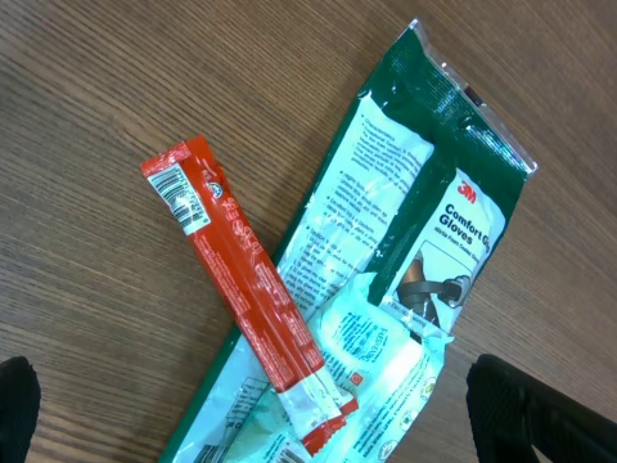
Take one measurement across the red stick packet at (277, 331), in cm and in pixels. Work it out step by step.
Physical span ≈ 15.2 cm
Endpoints: (169, 149), (336, 430)
Apparent span = √((336 - 169)² + (430 - 149)²) = 327 px
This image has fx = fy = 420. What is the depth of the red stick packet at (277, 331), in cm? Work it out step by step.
Depth = focal length · physical span / apparent span = 420 · 15.2 / 327 = 19.5 cm
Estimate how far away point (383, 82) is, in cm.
22.3
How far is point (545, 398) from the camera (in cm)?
7.0
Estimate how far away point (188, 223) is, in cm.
19.1
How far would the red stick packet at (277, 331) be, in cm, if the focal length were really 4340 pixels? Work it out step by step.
Depth = focal length · physical span / apparent span = 4340 · 15.2 / 327 = 201.7 cm
